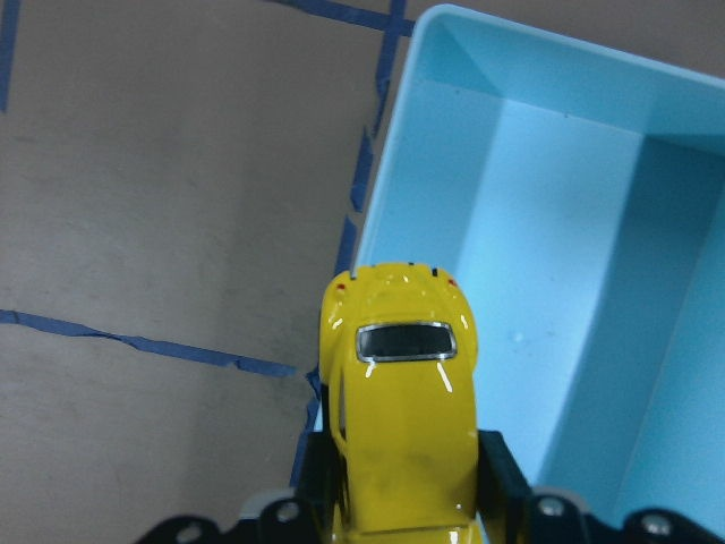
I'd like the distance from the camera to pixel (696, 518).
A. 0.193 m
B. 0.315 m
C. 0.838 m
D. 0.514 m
B

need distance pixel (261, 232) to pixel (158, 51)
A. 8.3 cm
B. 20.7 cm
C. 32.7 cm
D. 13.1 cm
D

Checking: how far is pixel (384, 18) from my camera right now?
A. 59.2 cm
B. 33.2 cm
B

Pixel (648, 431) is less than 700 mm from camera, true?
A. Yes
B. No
A

